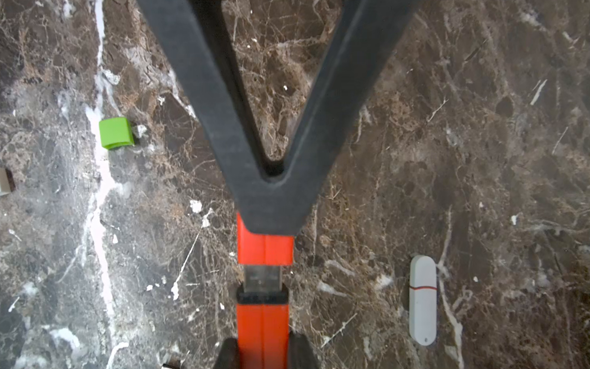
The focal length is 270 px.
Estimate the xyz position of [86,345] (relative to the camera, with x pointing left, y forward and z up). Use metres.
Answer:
(0.139, 0.156, -0.099)

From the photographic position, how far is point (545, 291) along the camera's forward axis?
23.7cm

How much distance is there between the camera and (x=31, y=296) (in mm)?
152

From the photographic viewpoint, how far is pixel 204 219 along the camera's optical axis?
0.594 feet

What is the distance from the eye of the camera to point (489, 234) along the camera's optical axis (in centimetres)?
23.1

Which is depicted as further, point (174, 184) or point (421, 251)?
point (421, 251)

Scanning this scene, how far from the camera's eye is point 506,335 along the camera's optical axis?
22.6 centimetres

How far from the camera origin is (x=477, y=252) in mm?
227

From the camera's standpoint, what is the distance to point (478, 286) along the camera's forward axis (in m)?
0.22

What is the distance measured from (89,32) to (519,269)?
0.37 metres

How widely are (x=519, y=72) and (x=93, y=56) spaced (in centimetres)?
33.6

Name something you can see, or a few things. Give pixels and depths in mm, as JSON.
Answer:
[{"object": "red cover", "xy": [264, 246], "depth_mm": 78}, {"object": "closed white drive", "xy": [422, 299], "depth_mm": 204}]

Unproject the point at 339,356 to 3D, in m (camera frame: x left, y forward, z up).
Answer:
(-0.031, 0.193, -0.118)

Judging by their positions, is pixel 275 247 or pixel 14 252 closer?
pixel 275 247

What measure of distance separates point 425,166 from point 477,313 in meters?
0.12

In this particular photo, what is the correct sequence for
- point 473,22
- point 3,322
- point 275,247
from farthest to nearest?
point 473,22, point 3,322, point 275,247

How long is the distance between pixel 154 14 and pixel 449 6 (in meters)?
0.27

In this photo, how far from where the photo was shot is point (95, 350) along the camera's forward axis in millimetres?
157
